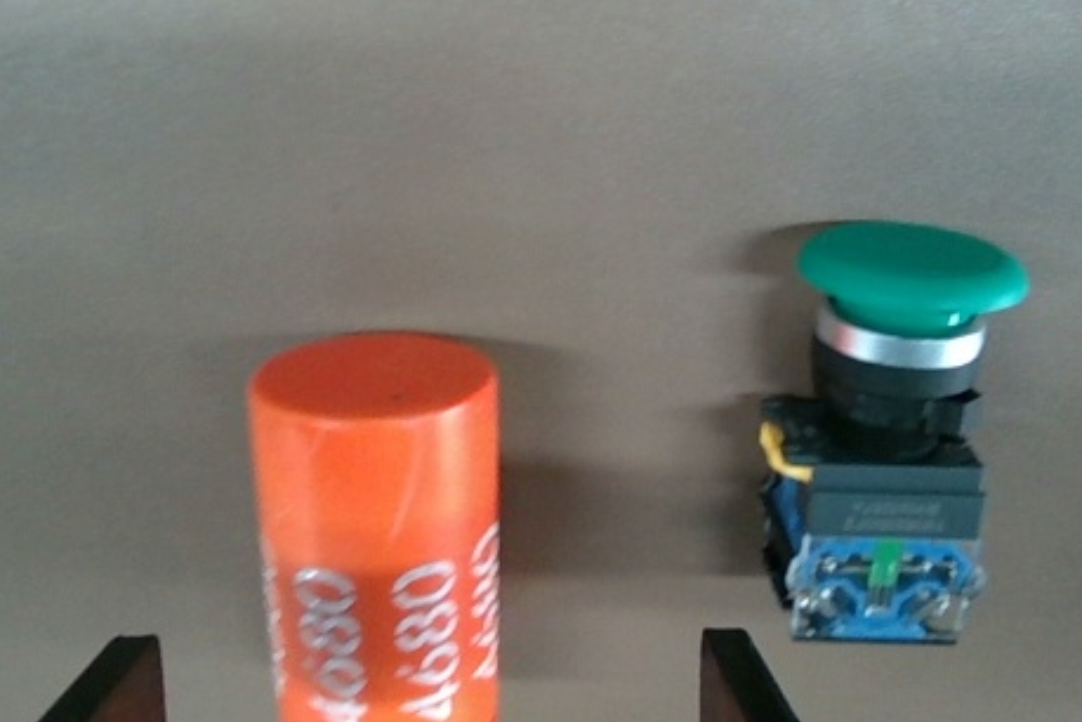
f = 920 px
| sensor-to-orange cylinder distance | 156 mm. |
| the orange cylinder at pixel column 375, row 425 → the green-capped button at pixel column 904, row 279 length | 94 mm. |
| the green-capped button depth (from camera) | 156 mm. |
| physical length of the green-capped button | 38 mm. |
